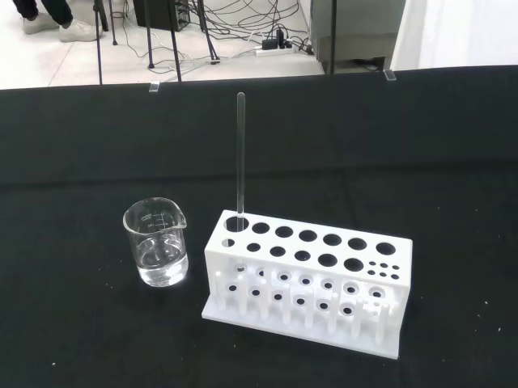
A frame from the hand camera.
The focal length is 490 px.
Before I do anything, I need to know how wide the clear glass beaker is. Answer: 6.2 centimetres.
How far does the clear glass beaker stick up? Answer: 9.7 centimetres.
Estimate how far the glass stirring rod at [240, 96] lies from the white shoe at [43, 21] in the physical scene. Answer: 307.7 centimetres.
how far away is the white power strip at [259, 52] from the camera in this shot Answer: 288.1 centimetres.
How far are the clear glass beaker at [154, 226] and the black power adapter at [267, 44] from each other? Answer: 245.5 centimetres.
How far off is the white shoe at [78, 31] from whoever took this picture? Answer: 300.6 centimetres.
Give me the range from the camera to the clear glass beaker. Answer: 64.3 centimetres.
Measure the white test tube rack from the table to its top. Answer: 9.0 centimetres.
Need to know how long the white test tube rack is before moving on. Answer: 22.7 centimetres.
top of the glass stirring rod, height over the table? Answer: 24.3 centimetres.
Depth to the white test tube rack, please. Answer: 54.9 centimetres.
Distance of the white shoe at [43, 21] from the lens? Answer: 310.6 centimetres.
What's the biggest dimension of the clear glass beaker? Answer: 11.4 centimetres.
